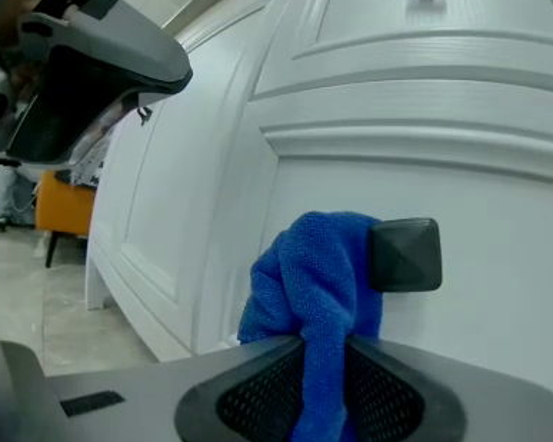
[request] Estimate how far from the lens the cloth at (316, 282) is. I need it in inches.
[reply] 3.8 inches
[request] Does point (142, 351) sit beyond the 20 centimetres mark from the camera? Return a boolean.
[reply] true
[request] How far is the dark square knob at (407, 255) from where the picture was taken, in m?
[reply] 0.073 metres
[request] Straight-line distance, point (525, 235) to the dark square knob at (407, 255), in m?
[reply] 0.059 metres
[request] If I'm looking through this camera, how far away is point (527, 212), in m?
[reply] 0.055 metres
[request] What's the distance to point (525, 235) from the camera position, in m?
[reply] 0.055 metres
